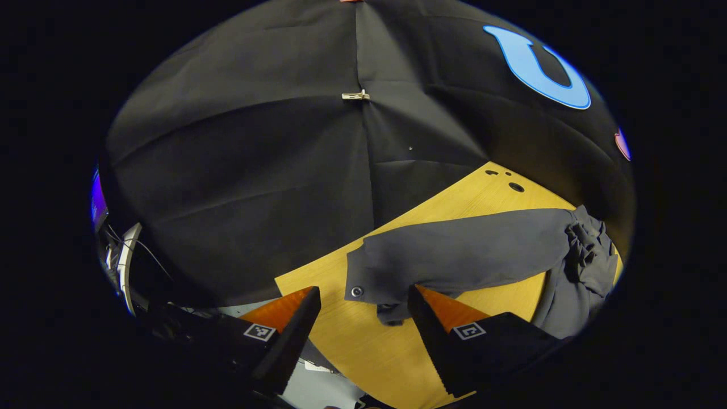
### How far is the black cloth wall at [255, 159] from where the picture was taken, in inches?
18.3in from the camera.

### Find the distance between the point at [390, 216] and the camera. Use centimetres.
Around 74.9cm.

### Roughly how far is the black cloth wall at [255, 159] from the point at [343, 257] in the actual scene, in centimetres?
44.0cm

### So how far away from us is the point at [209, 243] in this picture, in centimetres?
It's 50.1cm away.

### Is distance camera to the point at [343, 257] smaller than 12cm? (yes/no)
No

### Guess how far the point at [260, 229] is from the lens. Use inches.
Looks like 23.0in.

